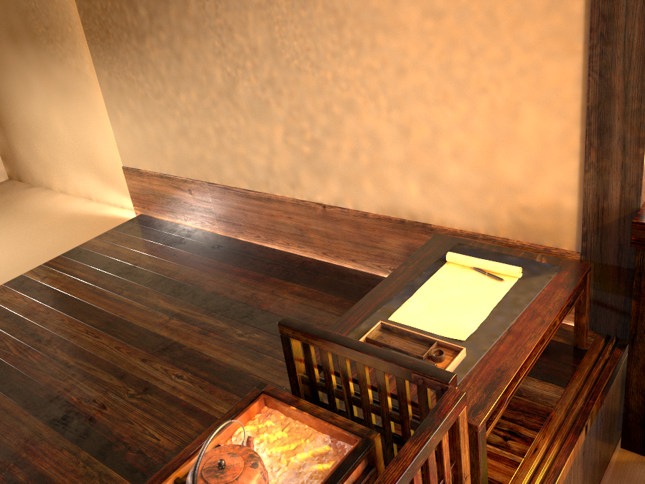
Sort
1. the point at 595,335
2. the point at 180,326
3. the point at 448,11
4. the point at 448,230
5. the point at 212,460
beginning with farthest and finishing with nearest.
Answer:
1. the point at 180,326
2. the point at 448,230
3. the point at 595,335
4. the point at 448,11
5. the point at 212,460

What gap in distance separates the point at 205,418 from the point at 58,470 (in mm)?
499

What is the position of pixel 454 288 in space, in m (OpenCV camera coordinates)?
(0.45, 0.16, 2.15)

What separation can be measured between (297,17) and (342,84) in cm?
33

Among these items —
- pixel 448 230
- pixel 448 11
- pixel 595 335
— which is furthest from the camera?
pixel 448 230

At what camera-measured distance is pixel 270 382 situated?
2.39 metres

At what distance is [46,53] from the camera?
403cm

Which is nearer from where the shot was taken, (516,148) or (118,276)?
(516,148)

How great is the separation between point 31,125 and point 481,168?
353 cm

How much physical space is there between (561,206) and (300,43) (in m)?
1.26

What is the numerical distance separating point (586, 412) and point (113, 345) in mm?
1885

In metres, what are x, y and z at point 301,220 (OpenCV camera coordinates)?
(-0.10, -0.11, 3.13)

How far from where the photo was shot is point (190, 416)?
2.28 meters

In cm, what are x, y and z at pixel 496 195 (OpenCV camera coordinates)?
(66, -18, 240)

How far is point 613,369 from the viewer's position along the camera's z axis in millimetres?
2192

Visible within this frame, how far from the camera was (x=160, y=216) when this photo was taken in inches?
154

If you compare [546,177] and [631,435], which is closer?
[546,177]

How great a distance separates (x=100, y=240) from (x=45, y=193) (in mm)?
1319

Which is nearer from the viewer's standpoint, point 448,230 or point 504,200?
point 504,200

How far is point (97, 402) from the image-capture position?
243 cm

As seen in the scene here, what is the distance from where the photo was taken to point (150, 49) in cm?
329

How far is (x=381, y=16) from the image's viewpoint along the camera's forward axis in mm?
2359

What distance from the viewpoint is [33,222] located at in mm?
4283
